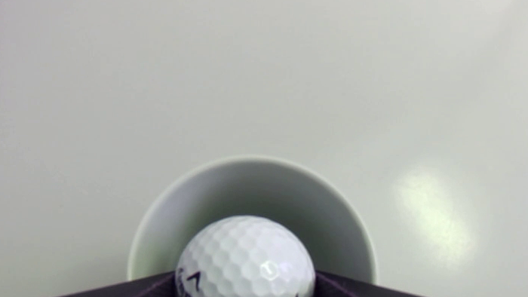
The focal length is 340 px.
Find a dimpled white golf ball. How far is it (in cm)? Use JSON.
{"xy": [245, 268], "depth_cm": 10.9}
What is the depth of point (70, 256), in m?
0.20
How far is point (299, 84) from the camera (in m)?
0.25
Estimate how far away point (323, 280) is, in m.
0.11
